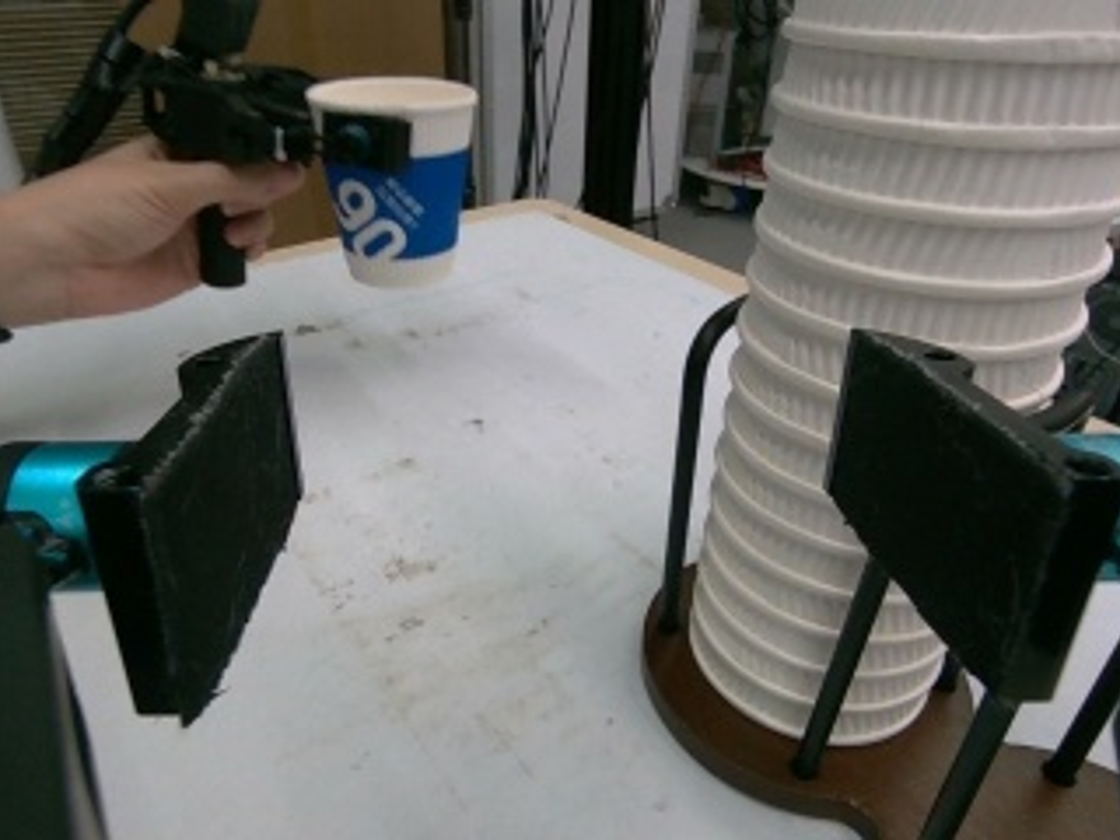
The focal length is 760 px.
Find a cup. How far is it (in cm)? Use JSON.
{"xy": [393, 120], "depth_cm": 33.8}
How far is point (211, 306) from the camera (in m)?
0.55
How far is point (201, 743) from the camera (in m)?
0.25
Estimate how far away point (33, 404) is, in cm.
43.3
